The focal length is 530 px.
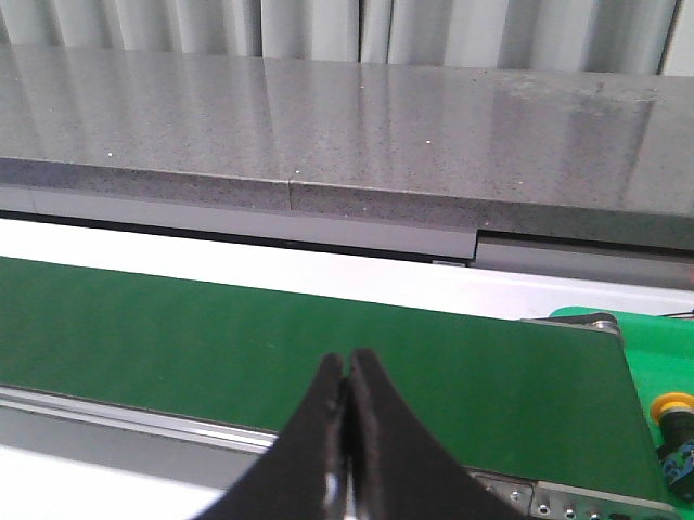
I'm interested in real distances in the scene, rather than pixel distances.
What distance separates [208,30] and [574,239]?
93.4 cm

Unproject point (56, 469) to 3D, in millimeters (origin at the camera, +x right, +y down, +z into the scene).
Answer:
(-217, 168, 407)

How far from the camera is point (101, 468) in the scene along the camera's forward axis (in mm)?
408

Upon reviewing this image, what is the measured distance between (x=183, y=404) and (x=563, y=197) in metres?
0.443

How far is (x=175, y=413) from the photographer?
0.365m

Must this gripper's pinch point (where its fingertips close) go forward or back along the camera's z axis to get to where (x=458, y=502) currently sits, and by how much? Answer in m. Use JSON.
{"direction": "back", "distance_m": 0.053}

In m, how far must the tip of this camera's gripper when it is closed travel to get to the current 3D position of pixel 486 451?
0.257

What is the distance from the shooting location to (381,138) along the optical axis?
742 mm

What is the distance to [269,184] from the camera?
62.8 centimetres

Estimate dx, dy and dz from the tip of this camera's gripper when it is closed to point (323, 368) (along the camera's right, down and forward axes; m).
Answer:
(-0.007, -0.008, -0.012)

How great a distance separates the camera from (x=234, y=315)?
45.3 cm

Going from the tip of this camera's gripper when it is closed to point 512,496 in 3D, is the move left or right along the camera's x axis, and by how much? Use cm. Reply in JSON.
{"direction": "right", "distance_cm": 9.8}

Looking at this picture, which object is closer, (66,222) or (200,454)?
(200,454)

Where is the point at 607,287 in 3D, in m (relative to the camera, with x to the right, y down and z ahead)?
(0.297, 0.045, 0.604)

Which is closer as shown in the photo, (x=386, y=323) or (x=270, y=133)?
(x=386, y=323)

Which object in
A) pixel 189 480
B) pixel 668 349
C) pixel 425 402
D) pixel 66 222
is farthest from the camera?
pixel 66 222

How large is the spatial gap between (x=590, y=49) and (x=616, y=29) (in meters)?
0.060

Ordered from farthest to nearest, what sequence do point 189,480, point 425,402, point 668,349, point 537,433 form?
point 668,349
point 189,480
point 425,402
point 537,433

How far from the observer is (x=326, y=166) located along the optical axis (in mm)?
658

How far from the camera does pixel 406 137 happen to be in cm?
74.7

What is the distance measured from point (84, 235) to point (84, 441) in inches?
13.05

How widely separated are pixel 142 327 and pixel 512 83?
802 millimetres

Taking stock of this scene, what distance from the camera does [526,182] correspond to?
2.033 feet

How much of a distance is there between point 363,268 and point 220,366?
0.269m

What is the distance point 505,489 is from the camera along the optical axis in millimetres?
324

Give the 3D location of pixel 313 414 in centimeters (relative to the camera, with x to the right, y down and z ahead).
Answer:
(-0.5, 2.7, 8.6)
